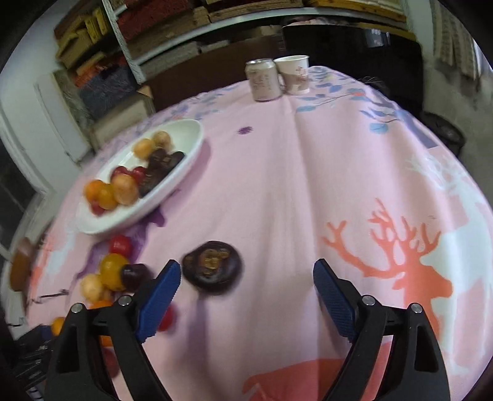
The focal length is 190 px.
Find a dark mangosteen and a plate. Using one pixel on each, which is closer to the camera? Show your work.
Dark mangosteen: at (212, 270), depth ≈ 13.1 cm
Plate: at (173, 180), depth ≈ 19.6 cm
Compare the depths: 13.1 < 19.6
Closer to the camera: dark mangosteen
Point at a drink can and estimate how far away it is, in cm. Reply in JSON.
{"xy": [263, 80], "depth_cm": 31.5}
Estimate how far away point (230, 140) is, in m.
0.275
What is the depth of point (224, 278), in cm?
12.9
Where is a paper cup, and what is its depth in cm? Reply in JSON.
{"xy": [294, 74], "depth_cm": 30.4}
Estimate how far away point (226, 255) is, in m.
0.138
